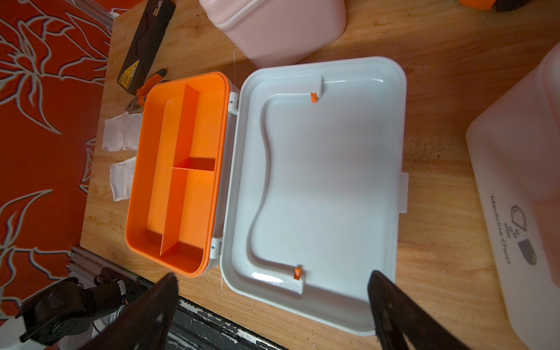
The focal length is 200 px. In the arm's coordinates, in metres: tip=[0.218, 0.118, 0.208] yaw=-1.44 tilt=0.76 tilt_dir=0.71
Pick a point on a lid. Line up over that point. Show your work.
Lid: at (319, 184)
Going straight down, the gripper lands at: (326, 243)
Gap right in the image ≈ -0.005 m
Gap up in the image ≈ 0.054 m
Image right, in the arm's axes = (cos(yaw), sin(yaw)) = (cos(-1.44), sin(-1.44)) = (0.130, -0.991)
Image up, in the arm's axes = (-sin(yaw), cos(yaw)) = (0.991, 0.130)
Move = gap right * image right + gap up * image up = -0.005 * (0.130, -0.991) + 0.054 * (0.991, 0.130) = (0.053, 0.012) m
Goal = tip + move = (0.218, 0.118) + (0.053, 0.012) = (0.271, 0.130) m
Distance to move = sqrt(0.053^2 + 0.012^2) = 0.054 m
Lined up before the move (within 0.02 m)? 0.054 >= 0.02, so no
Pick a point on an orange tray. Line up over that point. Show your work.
Orange tray: at (176, 185)
Going straight down, the gripper lands at: (326, 243)
Gap right in the image ≈ -0.185 m
Gap up in the image ≈ 0.056 m
Image right, in the arm's axes = (cos(yaw), sin(yaw)) = (cos(-1.44), sin(-1.44)) = (0.130, -0.991)
Image up, in the arm's axes = (-sin(yaw), cos(yaw)) = (0.991, 0.130)
Move = gap right * image right + gap up * image up = -0.185 * (0.130, -0.991) + 0.056 * (0.991, 0.130) = (0.031, 0.191) m
Goal = tip + move = (0.218, 0.118) + (0.031, 0.191) = (0.249, 0.309) m
Distance to move = sqrt(0.031^2 + 0.191^2) = 0.193 m
Lined up before the move (within 0.02 m)? 0.193 >= 0.02, so no
